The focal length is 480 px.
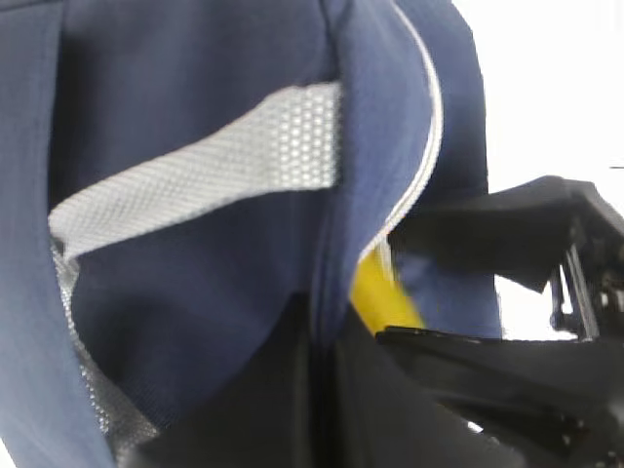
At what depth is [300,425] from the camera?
0.065 m

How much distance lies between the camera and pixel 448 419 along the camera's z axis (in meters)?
0.068

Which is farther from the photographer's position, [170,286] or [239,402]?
[170,286]

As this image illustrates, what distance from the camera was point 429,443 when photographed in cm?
6.0

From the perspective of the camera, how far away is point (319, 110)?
9.2 cm

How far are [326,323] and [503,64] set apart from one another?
1.663ft

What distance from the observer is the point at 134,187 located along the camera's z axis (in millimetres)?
108

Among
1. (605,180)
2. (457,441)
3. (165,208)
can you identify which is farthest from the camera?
(605,180)

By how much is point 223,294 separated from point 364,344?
0.046m

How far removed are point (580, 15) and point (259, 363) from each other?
27.66 inches

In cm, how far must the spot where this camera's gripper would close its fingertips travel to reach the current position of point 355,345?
3.0

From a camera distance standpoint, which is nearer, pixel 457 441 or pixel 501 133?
pixel 457 441

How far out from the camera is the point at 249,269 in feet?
0.397

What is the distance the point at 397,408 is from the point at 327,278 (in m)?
0.035

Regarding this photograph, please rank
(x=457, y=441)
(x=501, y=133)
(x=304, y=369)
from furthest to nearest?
1. (x=501, y=133)
2. (x=304, y=369)
3. (x=457, y=441)

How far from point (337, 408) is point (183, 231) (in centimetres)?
6.4

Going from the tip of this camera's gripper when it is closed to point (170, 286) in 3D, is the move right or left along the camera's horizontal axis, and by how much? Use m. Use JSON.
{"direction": "left", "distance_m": 0.039}

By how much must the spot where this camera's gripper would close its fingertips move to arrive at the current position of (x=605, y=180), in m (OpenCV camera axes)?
(0.429, -0.086, 0.589)

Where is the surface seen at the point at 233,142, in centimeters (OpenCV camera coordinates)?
(-1.6, -1.5, 9.7)

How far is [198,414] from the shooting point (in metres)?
0.067

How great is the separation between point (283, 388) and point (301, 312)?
3.0cm

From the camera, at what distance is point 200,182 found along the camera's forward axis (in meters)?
0.103

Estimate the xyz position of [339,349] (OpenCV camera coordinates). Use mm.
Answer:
(5, 25, 90)

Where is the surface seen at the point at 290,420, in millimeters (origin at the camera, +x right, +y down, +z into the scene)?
(-3, 28, 66)

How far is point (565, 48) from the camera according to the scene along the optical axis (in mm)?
602

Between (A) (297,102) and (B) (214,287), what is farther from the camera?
(B) (214,287)

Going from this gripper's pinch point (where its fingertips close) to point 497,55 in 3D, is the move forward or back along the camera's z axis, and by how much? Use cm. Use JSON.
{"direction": "forward", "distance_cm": 39.5}
